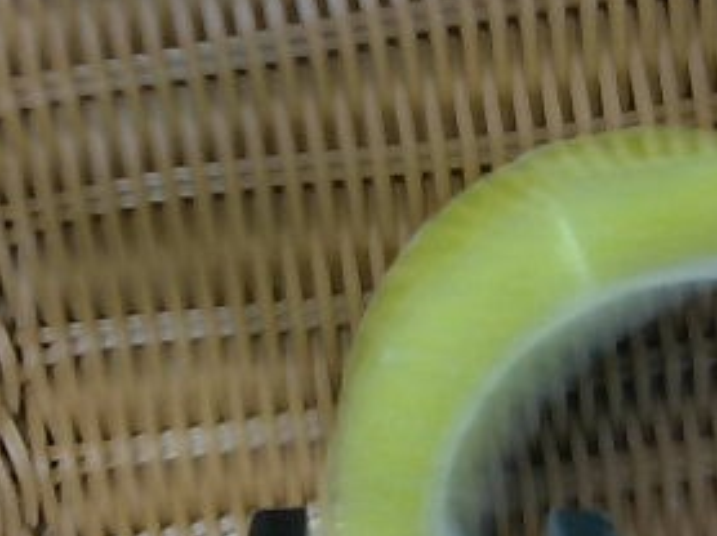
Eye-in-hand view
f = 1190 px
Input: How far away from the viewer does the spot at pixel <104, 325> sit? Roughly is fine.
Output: about 0.23 meters
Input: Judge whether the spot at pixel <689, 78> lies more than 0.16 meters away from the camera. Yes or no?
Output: yes
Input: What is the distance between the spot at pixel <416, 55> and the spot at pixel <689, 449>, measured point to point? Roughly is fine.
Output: about 0.09 meters
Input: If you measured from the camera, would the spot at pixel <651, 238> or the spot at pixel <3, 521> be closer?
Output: the spot at pixel <651, 238>
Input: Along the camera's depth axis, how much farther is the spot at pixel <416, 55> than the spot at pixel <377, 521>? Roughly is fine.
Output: about 0.04 meters
